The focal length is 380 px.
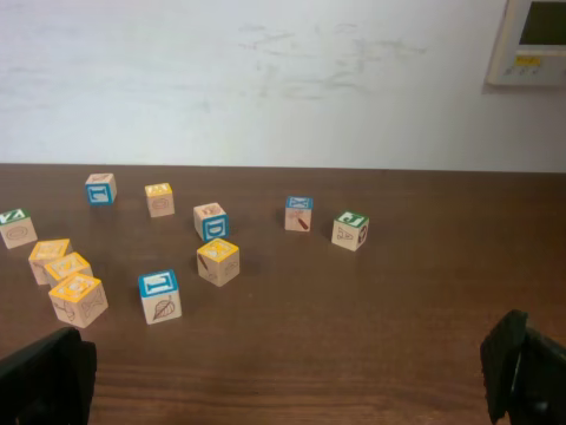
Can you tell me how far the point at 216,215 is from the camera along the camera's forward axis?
424 millimetres

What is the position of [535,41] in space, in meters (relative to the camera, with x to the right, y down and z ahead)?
(0.352, -0.238, 0.537)

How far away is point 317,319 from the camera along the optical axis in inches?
13.20

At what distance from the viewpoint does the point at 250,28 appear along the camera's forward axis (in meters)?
0.53

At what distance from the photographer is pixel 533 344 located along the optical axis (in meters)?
0.08

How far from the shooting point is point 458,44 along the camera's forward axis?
54.7 centimetres

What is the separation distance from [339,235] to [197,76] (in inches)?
12.64

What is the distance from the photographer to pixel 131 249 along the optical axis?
0.41m

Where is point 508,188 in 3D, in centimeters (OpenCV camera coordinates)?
(33.9, -3.7, 58.2)

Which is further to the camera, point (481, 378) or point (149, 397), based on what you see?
point (481, 378)

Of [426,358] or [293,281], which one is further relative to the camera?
[293,281]

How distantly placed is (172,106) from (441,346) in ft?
1.57

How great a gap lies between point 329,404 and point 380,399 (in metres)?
0.04

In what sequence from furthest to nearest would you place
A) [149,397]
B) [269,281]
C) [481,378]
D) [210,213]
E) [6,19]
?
[6,19] > [210,213] > [269,281] > [481,378] > [149,397]

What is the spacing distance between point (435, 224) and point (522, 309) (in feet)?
0.49

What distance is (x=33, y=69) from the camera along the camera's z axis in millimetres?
541

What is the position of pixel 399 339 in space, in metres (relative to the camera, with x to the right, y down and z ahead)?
(0.096, 0.105, 0.319)

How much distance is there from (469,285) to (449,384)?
0.13 m

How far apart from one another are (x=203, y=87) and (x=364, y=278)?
368 mm

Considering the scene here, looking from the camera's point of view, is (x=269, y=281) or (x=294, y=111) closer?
(x=269, y=281)

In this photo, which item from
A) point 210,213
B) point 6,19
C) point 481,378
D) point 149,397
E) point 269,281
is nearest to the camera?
point 149,397

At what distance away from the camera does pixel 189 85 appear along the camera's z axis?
56.3 centimetres

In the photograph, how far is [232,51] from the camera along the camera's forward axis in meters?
0.54
